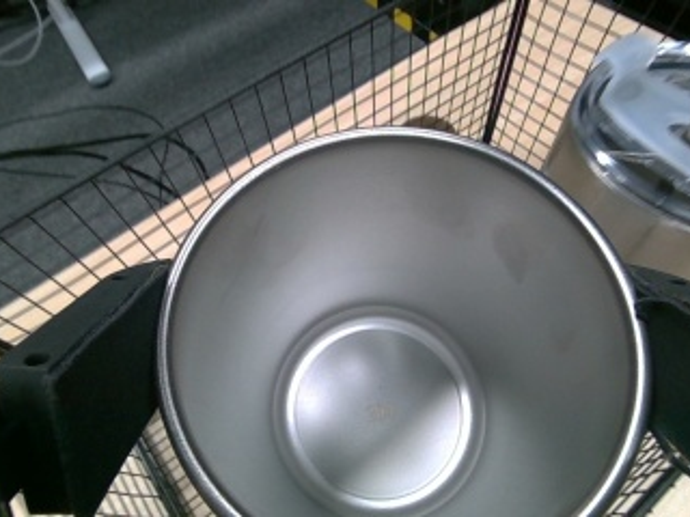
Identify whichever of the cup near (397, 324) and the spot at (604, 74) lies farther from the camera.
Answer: Looks like the spot at (604, 74).
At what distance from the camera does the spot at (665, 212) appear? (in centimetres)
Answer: That's 13 centimetres.
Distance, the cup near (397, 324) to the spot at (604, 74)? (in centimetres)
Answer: ~11 centimetres
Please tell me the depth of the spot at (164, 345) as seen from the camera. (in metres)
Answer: 0.08 metres from the camera.
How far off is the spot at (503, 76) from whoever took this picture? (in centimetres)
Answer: Depth: 31 centimetres.
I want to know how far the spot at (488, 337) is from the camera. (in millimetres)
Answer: Maybe 108 millimetres.
